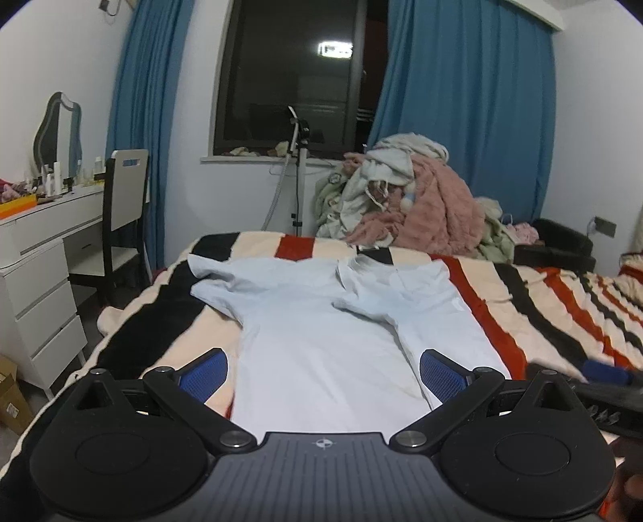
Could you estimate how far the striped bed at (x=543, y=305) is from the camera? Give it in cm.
From where the picture was taken, the striped bed at (x=543, y=305) is about 62.2 centimetres away.
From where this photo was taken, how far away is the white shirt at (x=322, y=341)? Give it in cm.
The depth of the white shirt at (x=322, y=341) is 41.7 centimetres.
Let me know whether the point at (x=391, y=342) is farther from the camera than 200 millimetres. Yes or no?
Yes.
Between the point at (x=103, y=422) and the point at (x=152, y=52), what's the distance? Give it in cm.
Going straight from the point at (x=103, y=422) to the point at (x=152, y=52) covers 215.0 centimetres.
